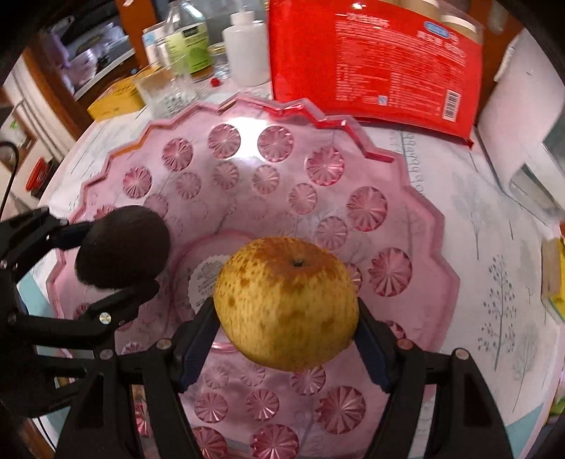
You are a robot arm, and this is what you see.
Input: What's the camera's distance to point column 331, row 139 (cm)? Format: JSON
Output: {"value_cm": 13.5}
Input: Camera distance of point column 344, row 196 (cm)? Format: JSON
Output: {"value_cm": 14.0}
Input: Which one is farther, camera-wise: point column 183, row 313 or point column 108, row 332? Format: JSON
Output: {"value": "point column 183, row 313"}
